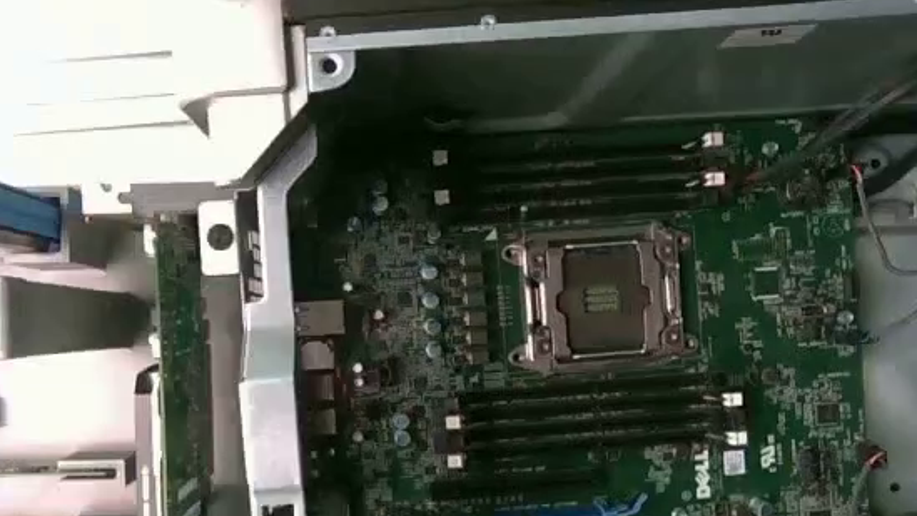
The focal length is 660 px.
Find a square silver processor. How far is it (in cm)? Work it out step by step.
Position in the image: (600, 288)
Edges: (526, 304), (680, 292)
Size in the image = sqrt((680 - 526)^2 + (304 - 292)^2) = 154 px
Real size ≈ 8.2 cm
Distance from the camera = focal length * real size / size in the image = 660 * 8.2 / 154 = 35.1 cm
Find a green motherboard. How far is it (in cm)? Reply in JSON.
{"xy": [597, 366], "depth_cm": 34.9}
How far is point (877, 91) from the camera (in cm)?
31.4
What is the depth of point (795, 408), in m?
0.348
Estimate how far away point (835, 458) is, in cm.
34.7
